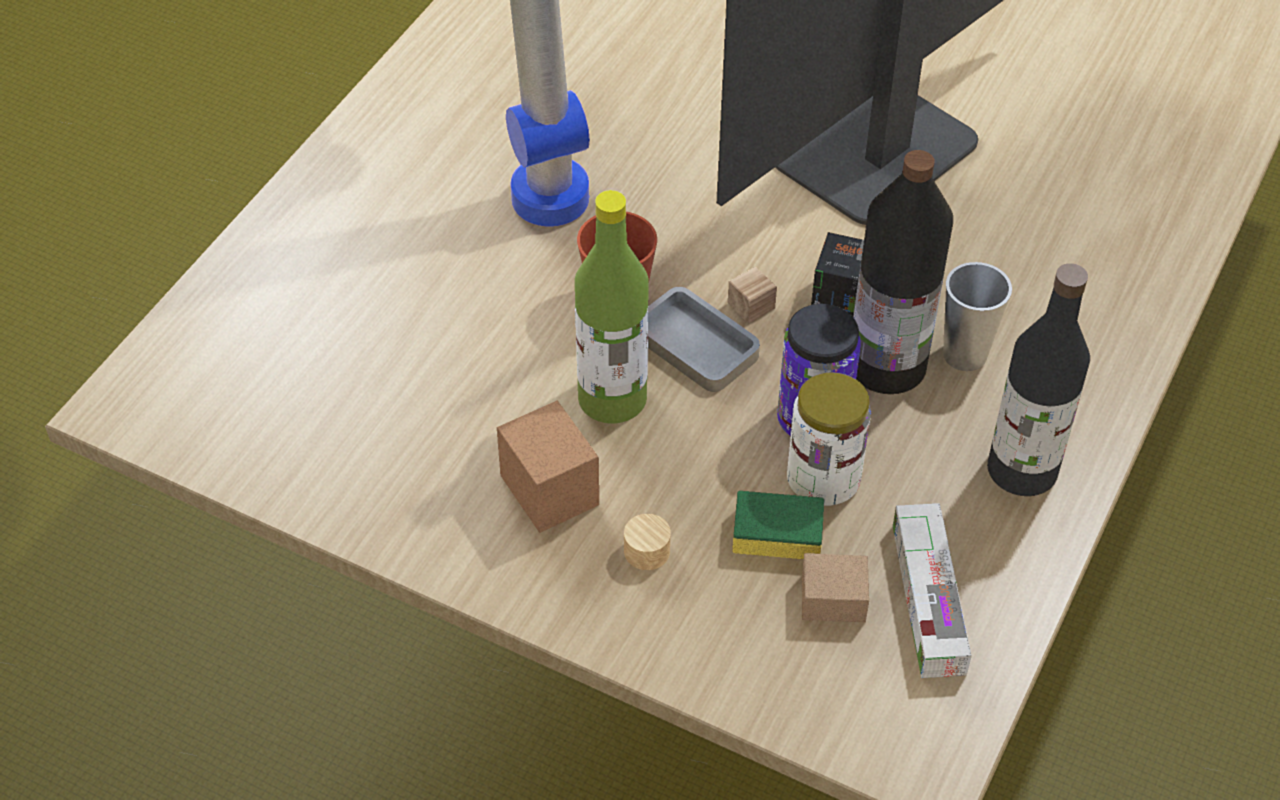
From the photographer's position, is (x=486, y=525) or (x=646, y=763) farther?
(x=646, y=763)

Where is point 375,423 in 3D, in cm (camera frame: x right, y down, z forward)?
(-28.7, 2.5, 213.4)

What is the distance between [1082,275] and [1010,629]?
0.37 metres

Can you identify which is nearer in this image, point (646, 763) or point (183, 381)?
point (183, 381)

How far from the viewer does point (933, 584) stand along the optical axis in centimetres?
195.9

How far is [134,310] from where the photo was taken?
3.23 meters

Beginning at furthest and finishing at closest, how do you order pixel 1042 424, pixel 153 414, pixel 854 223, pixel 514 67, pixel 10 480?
pixel 10 480 → pixel 514 67 → pixel 854 223 → pixel 153 414 → pixel 1042 424

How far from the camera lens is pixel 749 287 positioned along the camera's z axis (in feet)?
7.25

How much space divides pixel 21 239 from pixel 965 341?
185.2 centimetres

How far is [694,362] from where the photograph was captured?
2.19m

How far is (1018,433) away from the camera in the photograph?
200.6cm

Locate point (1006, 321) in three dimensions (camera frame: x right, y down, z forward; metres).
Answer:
(0.416, -0.089, 2.233)

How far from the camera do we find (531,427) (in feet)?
6.64

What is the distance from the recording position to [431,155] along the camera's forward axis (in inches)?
94.51

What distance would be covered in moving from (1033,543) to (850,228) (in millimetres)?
481

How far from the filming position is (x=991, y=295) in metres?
2.15

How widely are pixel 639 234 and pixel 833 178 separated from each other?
29.1 cm

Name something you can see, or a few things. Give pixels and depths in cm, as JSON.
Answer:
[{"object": "cylinder", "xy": [647, 541], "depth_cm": 199.5}]
